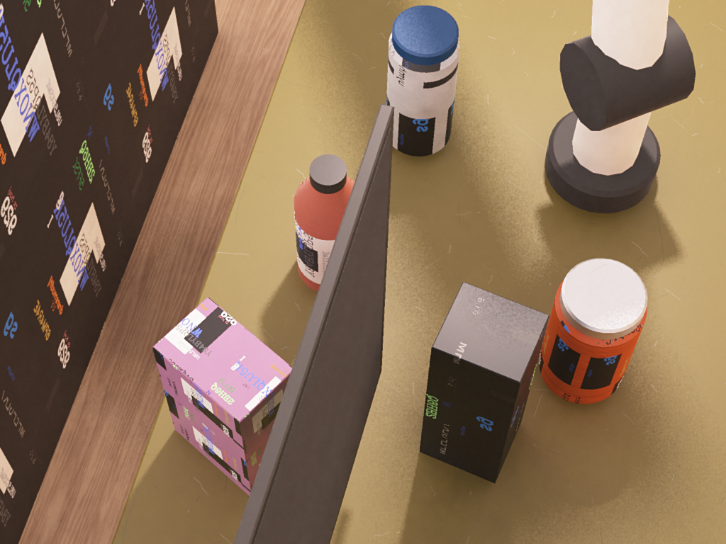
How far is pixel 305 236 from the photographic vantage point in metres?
1.161

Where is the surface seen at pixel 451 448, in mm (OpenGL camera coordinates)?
(72, -143, -1123)

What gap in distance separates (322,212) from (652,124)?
379 mm

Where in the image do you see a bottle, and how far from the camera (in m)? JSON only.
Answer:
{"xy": [320, 215], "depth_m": 1.133}

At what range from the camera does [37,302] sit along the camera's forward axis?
1854mm

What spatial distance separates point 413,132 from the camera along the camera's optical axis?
1267mm

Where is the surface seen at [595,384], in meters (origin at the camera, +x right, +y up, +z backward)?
(0.192, -0.092, -1.142)

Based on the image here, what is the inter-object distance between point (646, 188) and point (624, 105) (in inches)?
5.53

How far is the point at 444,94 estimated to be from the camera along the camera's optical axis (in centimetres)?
122.8

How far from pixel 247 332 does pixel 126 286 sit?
3.961 feet

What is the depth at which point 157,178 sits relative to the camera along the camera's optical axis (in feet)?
7.509

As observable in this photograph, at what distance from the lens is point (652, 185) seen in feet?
4.244

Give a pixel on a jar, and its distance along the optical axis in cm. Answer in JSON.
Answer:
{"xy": [422, 78], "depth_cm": 119.8}

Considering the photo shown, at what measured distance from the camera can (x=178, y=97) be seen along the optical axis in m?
2.306

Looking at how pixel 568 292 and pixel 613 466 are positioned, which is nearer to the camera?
pixel 568 292

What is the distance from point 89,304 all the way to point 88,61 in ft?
1.334

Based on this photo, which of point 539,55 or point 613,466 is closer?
point 613,466

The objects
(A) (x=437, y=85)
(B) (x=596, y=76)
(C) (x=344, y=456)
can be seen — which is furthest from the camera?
(A) (x=437, y=85)

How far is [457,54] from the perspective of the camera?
1200 millimetres
